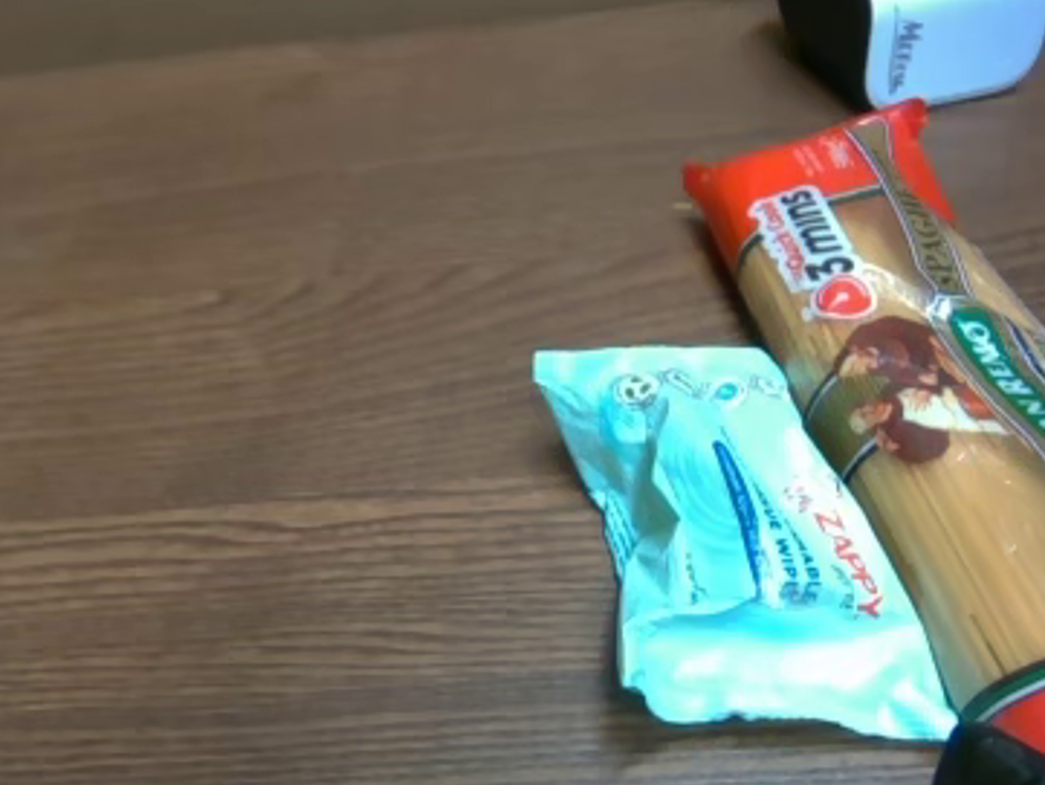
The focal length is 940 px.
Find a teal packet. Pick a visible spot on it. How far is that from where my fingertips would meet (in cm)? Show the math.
Where the fingertips would meet: at (408, 776), depth ≈ 9.5 cm
Teal packet: at (771, 627), depth ≈ 23.5 cm
Ahead = object depth - fingertip depth = 23.5 - 9.5 = 14.0 cm
Right of the fingertips ≈ 8.9 cm
Down from the fingertips ≈ 1.2 cm
Distance = √(ahead² + right² + down²) = √(14.0² + 8.9² + 1.2²) = 16.6 cm
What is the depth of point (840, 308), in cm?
30.0
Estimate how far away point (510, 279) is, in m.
0.385
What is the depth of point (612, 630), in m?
0.265
